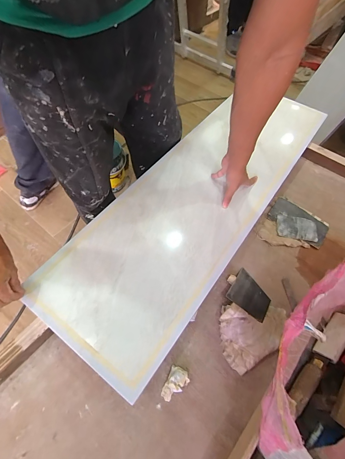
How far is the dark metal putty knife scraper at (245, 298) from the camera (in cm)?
59.8
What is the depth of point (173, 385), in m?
0.48
